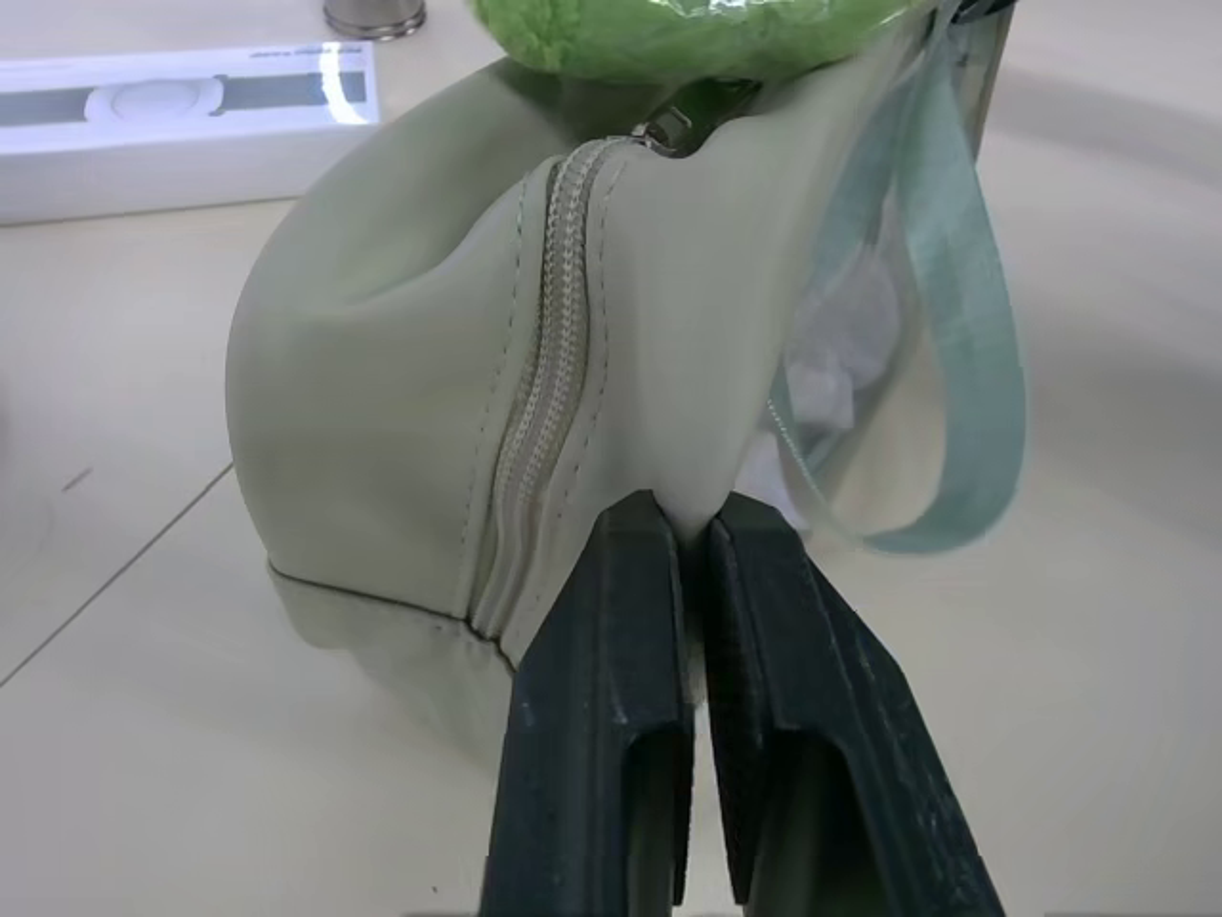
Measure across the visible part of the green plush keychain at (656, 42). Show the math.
True size ≈ 5.5 cm
Edge pixels: (501, 42), (865, 42)
Apparent size = 865 - 501 = 364 px
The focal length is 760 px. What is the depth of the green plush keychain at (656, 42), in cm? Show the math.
Distance from the camera = focal length × true size / apparent size = 760 × 5.5 / 364 = 11.5 cm
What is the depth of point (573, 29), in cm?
11.0
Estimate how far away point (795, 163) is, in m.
0.099
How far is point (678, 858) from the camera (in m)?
0.068
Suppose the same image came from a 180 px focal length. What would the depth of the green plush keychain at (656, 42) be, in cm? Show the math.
Distance from the camera = focal length × true size / apparent size = 180 × 5.5 / 364 = 2.7 cm
